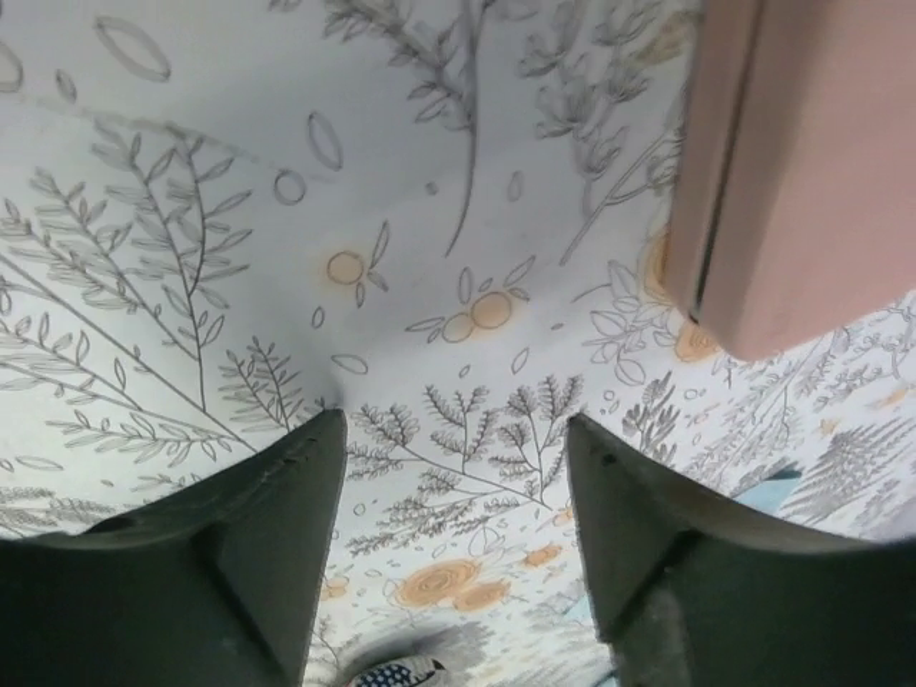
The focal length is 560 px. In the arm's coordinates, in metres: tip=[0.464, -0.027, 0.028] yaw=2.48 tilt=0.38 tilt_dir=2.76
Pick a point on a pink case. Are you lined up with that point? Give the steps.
Pink case: pixel (793, 215)
Where the gripper would land: (434, 381)
Offset right in the image ≈ 0.068 m
Offset up in the image ≈ 0.059 m
Image right, in the arm's axes = (cos(yaw), sin(yaw)) = (cos(2.48), sin(2.48)) = (-0.789, 0.614)
Image up, in the arm's axes = (-sin(yaw), cos(yaw)) = (-0.614, -0.789)
Move = offset right × image right + offset up × image up = 0.068 × (-0.789, 0.614) + 0.059 × (-0.614, -0.789) = (-0.090, -0.005) m
Goal = tip + move = (0.464, -0.027) + (-0.090, -0.005) = (0.374, -0.032) m
Distance to move = √((-0.090)² + (-0.005)²) = 0.090 m
Lined up (within 0.02 m)? 0.090 ≥ 0.02, so no
